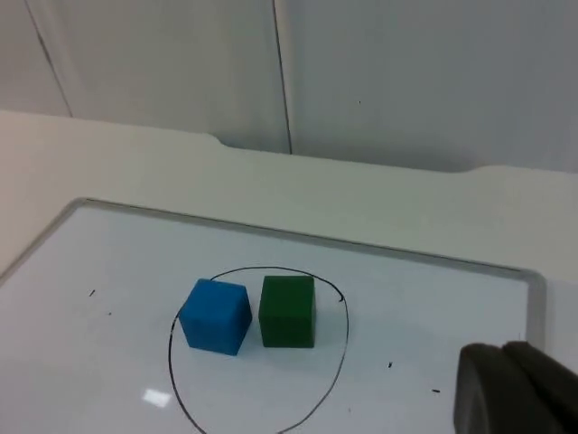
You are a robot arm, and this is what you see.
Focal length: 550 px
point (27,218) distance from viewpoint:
73.2 centimetres
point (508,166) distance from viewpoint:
73.0 centimetres
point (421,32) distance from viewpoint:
65.1 centimetres
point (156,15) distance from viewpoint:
76.3 centimetres
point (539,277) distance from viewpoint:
57.0 centimetres
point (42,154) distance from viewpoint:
86.0 centimetres
